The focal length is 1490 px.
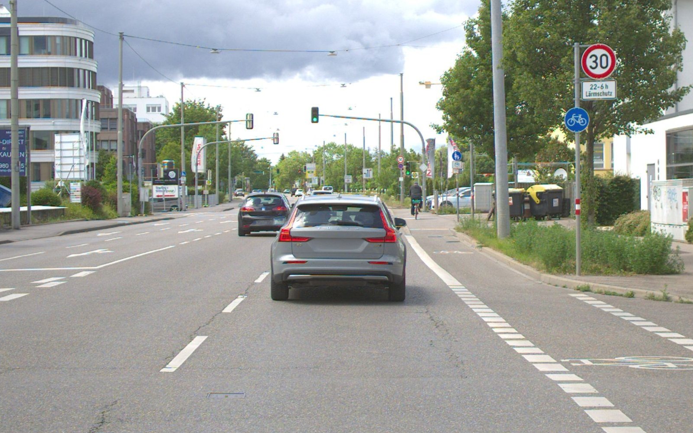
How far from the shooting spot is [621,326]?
54.3 ft

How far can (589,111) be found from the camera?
24970 millimetres

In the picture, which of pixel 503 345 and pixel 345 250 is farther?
pixel 345 250

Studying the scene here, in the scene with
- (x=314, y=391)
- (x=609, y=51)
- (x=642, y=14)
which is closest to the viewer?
(x=314, y=391)

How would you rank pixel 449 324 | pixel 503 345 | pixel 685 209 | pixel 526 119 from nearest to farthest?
pixel 503 345 → pixel 449 324 → pixel 685 209 → pixel 526 119

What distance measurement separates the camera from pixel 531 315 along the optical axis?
58.9ft

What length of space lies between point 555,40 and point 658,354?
15.3 meters

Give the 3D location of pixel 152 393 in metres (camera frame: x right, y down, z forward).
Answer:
(-1.43, 1.29, 10.94)

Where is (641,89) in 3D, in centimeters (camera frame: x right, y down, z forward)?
(602, -258, 3021)

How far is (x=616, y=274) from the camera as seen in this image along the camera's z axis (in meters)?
25.3

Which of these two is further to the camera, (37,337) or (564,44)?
(564,44)

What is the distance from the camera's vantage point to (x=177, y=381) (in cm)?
1156

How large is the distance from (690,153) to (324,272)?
1237 inches

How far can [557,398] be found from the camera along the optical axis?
1079cm

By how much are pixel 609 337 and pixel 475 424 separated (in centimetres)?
588

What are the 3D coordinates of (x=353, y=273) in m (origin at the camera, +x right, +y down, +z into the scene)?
(0.09, 0.72, 19.03)

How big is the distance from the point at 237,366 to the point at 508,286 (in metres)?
11.5

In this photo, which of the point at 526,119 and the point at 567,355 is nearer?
the point at 567,355

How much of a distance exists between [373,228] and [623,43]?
10.6 m

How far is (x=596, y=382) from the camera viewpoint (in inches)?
453

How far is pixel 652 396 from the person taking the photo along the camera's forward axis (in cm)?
1094

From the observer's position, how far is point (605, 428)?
945 centimetres

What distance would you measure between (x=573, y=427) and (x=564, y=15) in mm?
19983
